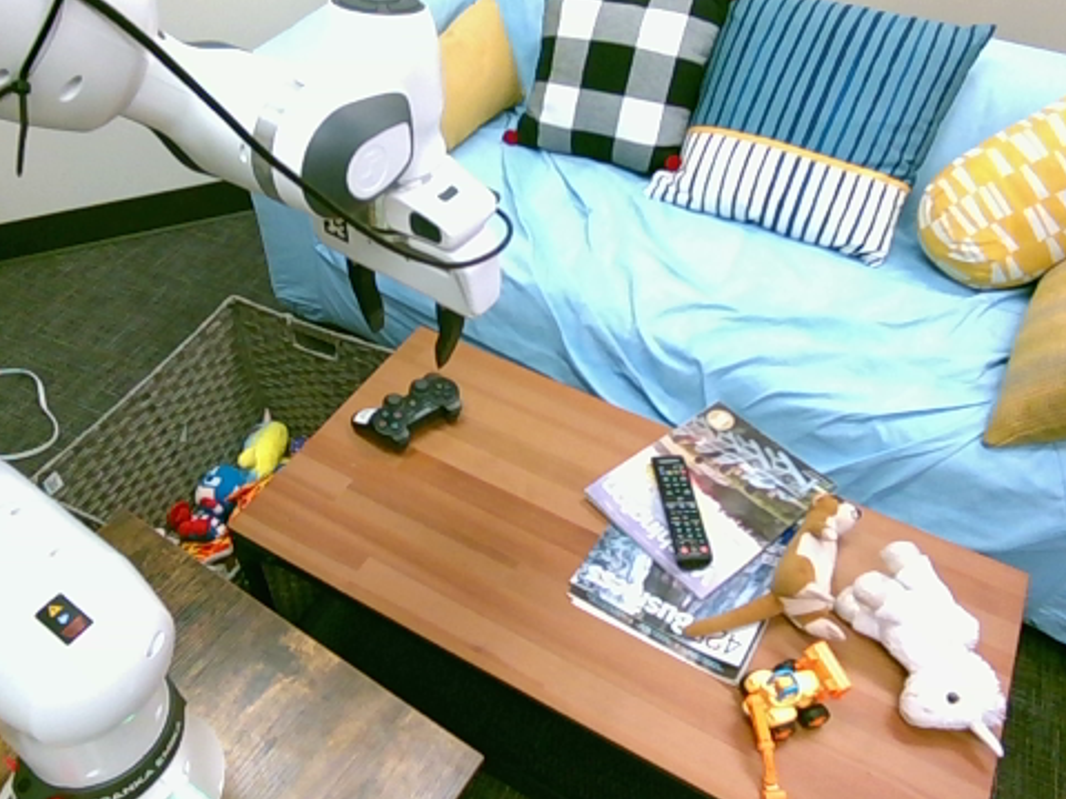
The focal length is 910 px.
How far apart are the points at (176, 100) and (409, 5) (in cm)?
27.0
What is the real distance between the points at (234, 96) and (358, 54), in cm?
9.7
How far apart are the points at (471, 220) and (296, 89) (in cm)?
17.8
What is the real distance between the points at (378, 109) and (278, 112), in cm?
7.1
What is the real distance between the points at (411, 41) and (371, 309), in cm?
30.9
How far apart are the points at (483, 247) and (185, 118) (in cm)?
26.0
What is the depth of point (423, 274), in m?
0.823
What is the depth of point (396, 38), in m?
0.661
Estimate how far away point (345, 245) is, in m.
0.868
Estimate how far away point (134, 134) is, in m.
0.483
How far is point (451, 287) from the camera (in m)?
0.809
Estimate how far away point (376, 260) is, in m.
0.853
